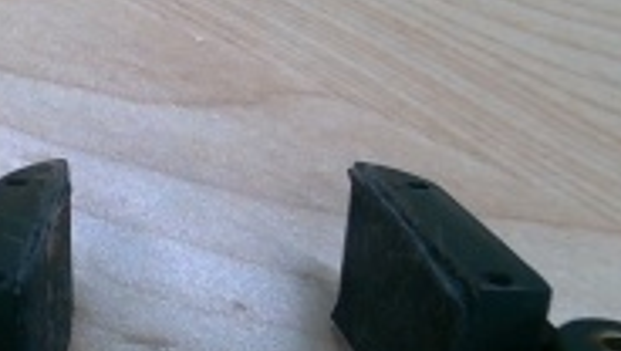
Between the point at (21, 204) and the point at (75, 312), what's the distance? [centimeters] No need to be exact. 3 cm
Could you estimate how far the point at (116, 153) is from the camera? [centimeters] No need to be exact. 12 cm
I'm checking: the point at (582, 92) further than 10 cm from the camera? yes
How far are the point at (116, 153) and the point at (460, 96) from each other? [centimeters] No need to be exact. 6 cm
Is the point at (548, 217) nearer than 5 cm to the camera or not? no
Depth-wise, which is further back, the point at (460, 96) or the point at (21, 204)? the point at (460, 96)
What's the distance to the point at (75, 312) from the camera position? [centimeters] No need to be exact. 10 cm
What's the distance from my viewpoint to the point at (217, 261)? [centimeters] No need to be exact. 11 cm
